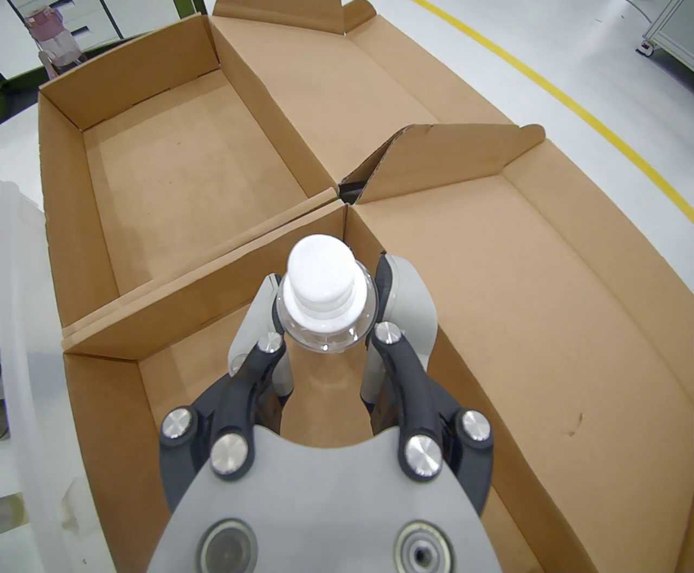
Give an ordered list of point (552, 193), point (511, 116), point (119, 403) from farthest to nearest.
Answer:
point (511, 116) → point (552, 193) → point (119, 403)

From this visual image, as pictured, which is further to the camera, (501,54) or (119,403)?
(501,54)

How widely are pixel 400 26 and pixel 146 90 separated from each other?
1.75 metres

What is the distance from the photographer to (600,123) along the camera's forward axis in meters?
1.17

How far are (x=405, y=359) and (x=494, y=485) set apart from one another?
176 millimetres

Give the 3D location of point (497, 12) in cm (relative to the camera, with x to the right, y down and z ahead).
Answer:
(107.5, -176.5, 154.6)

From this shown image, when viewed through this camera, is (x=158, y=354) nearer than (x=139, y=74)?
Yes

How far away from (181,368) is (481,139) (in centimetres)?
31.4

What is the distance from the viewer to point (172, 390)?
20.5 cm

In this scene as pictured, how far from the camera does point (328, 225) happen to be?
0.628ft

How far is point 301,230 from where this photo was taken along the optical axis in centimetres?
18.1

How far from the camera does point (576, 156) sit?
106.7 cm

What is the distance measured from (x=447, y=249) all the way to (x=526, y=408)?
10.8cm

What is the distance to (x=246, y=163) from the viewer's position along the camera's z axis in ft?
0.93

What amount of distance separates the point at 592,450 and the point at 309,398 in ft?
0.61

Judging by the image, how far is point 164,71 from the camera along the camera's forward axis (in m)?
0.31

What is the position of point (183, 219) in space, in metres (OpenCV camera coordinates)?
(-0.157, -0.058, 0.261)

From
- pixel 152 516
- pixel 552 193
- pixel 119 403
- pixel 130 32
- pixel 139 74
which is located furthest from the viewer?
pixel 130 32

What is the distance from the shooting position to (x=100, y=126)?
12.43 inches

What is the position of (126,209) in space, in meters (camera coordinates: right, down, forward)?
(-0.226, -0.071, 0.268)

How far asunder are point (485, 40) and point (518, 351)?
203.2 cm

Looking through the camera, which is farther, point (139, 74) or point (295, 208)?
point (139, 74)

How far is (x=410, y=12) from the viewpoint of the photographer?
4.864ft
